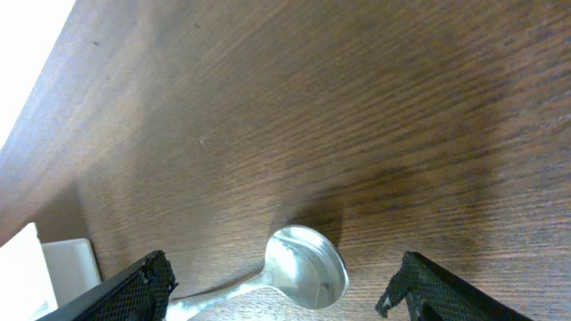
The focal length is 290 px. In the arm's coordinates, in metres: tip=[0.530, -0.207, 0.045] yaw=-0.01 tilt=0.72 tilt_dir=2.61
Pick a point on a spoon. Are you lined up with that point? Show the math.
Spoon: at (304, 271)
Where the gripper would land if lowered vertically: (343, 230)
Gap right in the picture ≈ -0.014 m
Gap up in the picture ≈ -0.020 m
Picture right, in the arm's axes = (cos(yaw), sin(yaw)) = (cos(-0.01), sin(-0.01)) = (1.000, -0.010)
Picture up, in the arm's axes = (-sin(yaw), cos(yaw)) = (0.010, 1.000)
Move = gap right · picture right + gap up · picture up = -0.014 · (1.000, -0.010) + (-0.020) · (0.010, 1.000) = (-0.014, -0.020) m
New position = tip + move = (0.530, -0.207) + (-0.014, -0.020) = (0.516, -0.227) m
Distance to move = √((-0.014)² + (-0.020)²) = 0.024 m
Lined up (within 0.02 m)? 0.024 ≥ 0.02, so no
